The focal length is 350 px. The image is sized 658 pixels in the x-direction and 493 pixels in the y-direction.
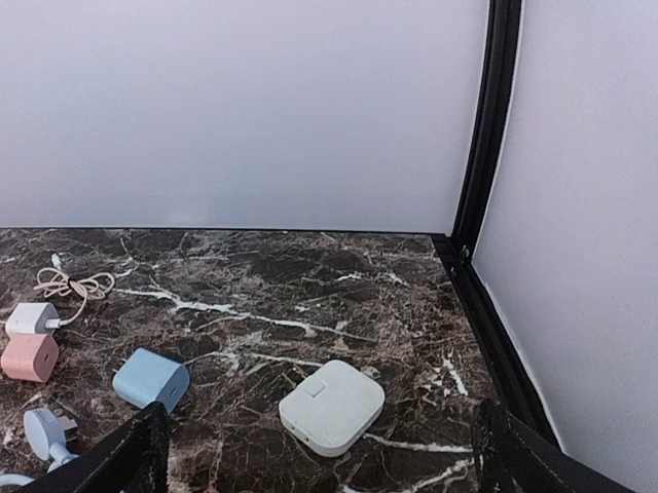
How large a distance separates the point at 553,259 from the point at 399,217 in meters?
0.228

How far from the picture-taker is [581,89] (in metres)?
0.230

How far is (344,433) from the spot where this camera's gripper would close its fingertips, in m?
0.130

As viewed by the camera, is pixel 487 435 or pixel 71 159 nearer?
pixel 487 435

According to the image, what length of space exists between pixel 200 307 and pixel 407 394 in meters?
0.203

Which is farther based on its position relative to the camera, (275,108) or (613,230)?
(275,108)

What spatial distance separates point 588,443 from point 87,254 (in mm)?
568

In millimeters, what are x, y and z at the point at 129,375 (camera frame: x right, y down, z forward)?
(-138, 93, 218)

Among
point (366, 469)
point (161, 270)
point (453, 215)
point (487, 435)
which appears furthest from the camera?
point (453, 215)

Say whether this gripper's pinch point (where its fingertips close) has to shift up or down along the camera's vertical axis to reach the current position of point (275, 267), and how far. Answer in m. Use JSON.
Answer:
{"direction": "up", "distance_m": 0.030}

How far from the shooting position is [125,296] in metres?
0.328

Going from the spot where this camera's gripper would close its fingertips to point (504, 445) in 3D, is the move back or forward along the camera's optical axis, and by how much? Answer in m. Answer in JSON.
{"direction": "back", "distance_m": 0.021}

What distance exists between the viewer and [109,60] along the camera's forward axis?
1.143 feet

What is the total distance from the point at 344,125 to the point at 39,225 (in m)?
0.525

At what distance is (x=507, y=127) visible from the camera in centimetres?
37.5

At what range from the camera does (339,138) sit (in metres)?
0.418

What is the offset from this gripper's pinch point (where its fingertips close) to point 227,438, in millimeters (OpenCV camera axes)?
(-63, 79, 119)

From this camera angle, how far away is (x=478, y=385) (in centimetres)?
25.0

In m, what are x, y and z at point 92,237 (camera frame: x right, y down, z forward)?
(-0.318, -0.014, 0.422)

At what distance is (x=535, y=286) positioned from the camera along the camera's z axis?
31.3 centimetres

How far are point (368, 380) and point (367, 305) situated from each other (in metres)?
0.101

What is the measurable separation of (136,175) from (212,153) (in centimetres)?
11.9

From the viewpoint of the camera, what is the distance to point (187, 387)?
244 mm

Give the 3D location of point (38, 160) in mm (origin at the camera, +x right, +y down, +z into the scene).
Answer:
(-432, -133, 411)

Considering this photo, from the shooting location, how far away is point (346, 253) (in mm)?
409

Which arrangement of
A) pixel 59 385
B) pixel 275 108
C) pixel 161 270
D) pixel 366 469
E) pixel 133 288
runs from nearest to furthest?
pixel 366 469 → pixel 59 385 → pixel 133 288 → pixel 161 270 → pixel 275 108
